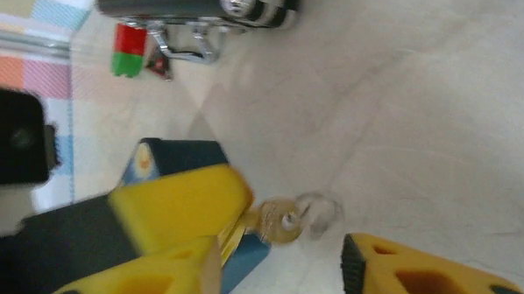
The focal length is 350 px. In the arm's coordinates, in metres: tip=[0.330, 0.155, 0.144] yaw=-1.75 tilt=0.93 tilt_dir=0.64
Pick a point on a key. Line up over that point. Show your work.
Key: pixel (285, 221)
Going straight down, the gripper lands at: (452, 209)
Gap right in the image ~ -0.014 m
Gap up in the image ~ 0.006 m, ignoring height (the point only appears below the landing spot because of the viewpoint)
Image right, in the arm's axes = (cos(yaw), sin(yaw)) = (cos(-1.75), sin(-1.75)) = (-0.178, -0.984)
Image up, in the arm's axes = (-sin(yaw), cos(yaw)) = (0.984, -0.178)
Move = gap right * image right + gap up * image up = -0.014 * (-0.178, -0.984) + 0.006 * (0.984, -0.178) = (0.008, 0.013) m
Goal = tip + move = (0.330, 0.155) + (0.008, 0.013) = (0.338, 0.168) m
Distance to move = sqrt(0.008**2 + 0.013**2) = 0.015 m
Lined up before moving (within 0.02 m)? 0.015 < 0.02, so yes
